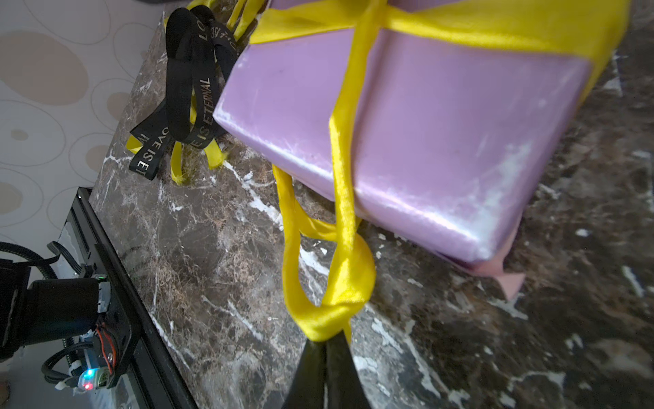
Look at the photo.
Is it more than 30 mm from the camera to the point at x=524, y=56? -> yes
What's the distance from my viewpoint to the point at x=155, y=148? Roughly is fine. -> Looks like 28 cm.
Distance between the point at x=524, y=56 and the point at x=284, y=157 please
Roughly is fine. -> Estimated: 8 cm.
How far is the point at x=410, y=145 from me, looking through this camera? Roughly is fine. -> Roughly 7 cm.
